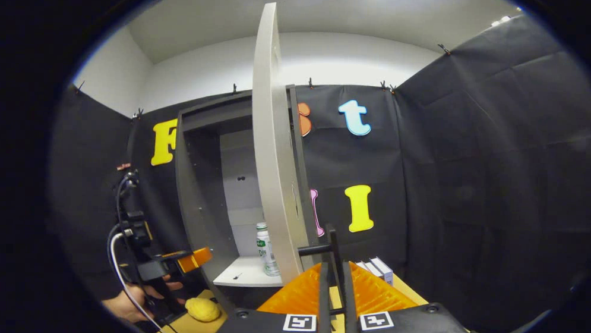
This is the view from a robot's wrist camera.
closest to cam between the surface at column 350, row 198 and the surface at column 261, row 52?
The surface at column 261, row 52
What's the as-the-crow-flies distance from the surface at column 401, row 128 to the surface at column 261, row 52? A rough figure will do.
113 cm
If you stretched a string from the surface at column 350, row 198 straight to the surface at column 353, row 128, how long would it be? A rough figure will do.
47 cm
